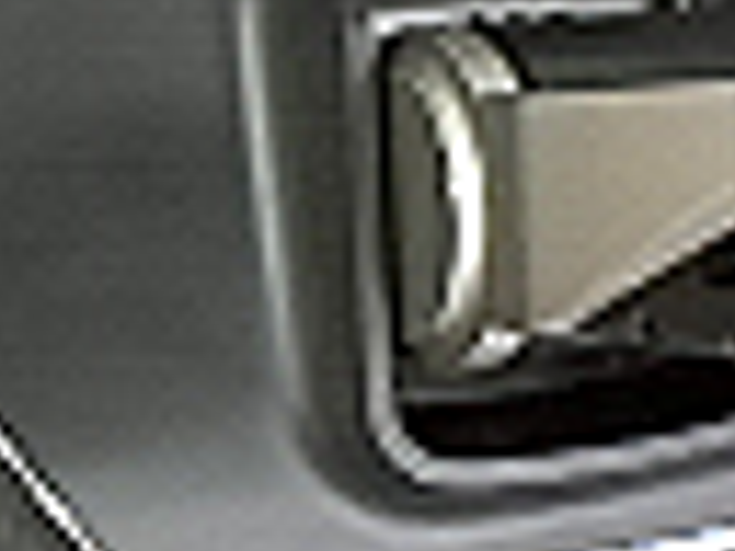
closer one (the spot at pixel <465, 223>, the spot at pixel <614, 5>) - the spot at pixel <465, 223>
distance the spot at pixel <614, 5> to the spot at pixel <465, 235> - 19.4 cm
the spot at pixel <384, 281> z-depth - 38.6 cm
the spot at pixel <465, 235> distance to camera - 35.2 cm
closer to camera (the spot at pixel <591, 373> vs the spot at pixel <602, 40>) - the spot at pixel <602, 40>
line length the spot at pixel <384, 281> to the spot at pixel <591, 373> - 15.3 cm
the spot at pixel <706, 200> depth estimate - 29.9 cm
